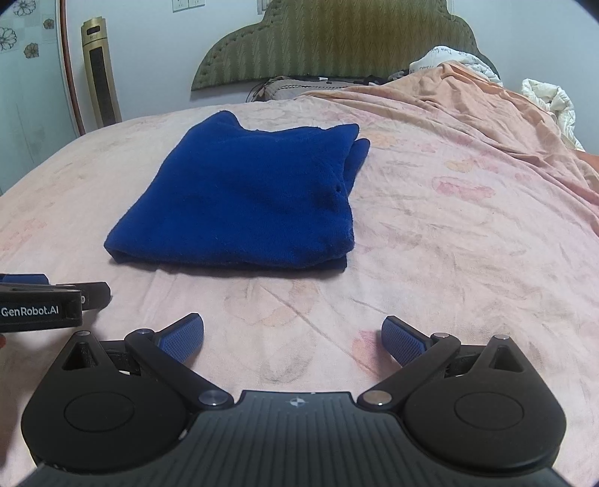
Is pixel (471, 375) in front of pixel (213, 381), as seen from the camera? Answer yes or no.
yes
How far is pixel (386, 30) away from pixel (471, 375)?
67.1 inches
How far off is pixel (160, 146) from whoever took this picture?
16.7 inches
